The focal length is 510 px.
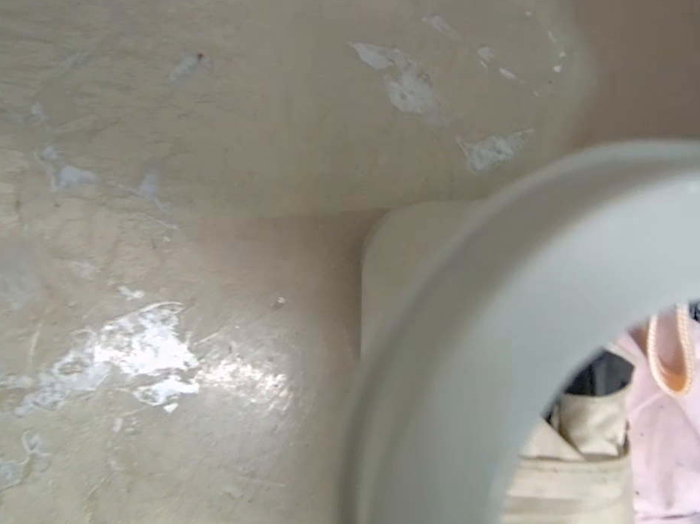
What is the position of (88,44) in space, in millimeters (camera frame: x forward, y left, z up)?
(161, 76, 61)

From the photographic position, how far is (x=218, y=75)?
167 millimetres

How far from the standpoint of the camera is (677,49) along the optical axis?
0.18 meters

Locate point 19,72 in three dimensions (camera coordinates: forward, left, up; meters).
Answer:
(0.161, 0.095, 0.052)

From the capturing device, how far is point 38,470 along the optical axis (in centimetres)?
18.8

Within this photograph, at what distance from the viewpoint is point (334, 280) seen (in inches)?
7.35

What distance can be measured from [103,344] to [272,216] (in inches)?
2.67

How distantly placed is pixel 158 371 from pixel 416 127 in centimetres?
11.9

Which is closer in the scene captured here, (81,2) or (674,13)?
(81,2)

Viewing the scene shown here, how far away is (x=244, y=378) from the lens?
0.19m

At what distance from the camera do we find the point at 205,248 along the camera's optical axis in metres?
0.18

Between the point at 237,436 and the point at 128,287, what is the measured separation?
0.06m

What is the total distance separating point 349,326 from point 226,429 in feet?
0.18

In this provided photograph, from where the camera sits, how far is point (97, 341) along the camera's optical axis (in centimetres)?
18.1

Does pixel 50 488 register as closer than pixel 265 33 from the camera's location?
No

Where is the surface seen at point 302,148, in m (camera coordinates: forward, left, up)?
(0.175, 0.015, 0.037)

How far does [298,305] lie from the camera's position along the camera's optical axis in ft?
0.61

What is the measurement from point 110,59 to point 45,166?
0.04 m

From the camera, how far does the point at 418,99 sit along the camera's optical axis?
0.578ft

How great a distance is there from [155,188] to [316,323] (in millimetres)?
68
